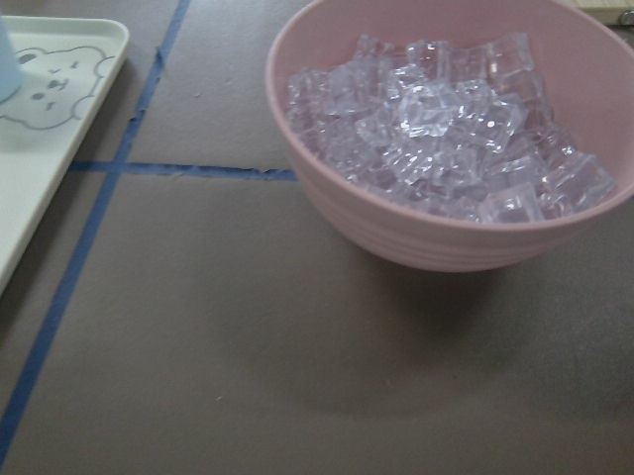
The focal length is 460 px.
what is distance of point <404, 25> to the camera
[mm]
305
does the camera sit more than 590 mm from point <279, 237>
Nope.
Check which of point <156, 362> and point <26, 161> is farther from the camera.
point <26, 161>
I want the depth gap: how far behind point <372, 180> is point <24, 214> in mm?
47
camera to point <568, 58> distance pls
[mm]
282
